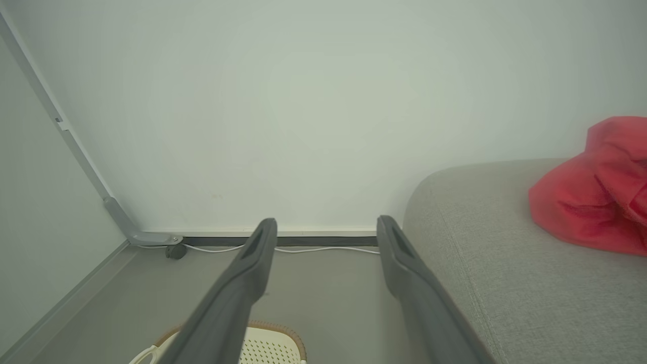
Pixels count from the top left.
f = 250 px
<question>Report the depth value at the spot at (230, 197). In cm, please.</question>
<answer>79.7 cm.</answer>
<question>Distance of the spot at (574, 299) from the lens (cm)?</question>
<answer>21.2 cm.</answer>
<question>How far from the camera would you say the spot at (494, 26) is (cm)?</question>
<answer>46.5 cm.</answer>
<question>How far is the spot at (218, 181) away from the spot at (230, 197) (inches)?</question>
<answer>2.5 in.</answer>
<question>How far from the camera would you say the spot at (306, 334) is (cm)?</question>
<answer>59.4 cm.</answer>
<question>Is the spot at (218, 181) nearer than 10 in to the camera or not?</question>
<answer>No.</answer>
